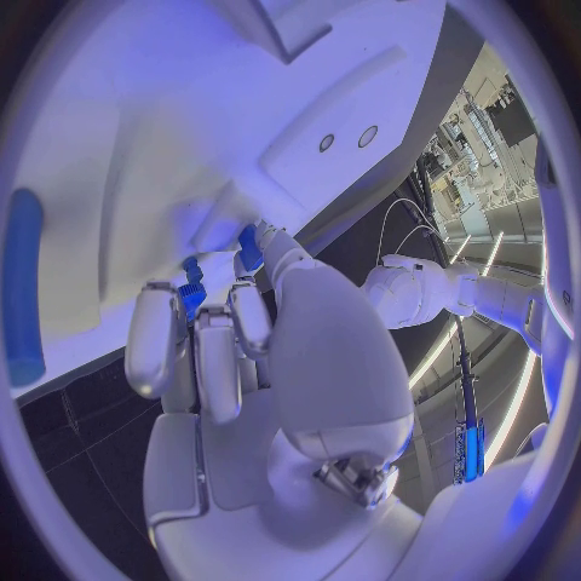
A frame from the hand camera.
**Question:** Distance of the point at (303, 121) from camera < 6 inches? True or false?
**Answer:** True

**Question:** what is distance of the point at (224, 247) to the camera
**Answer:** Its depth is about 5.4 inches.

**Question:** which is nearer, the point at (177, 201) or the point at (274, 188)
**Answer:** The nearer one is the point at (177, 201).

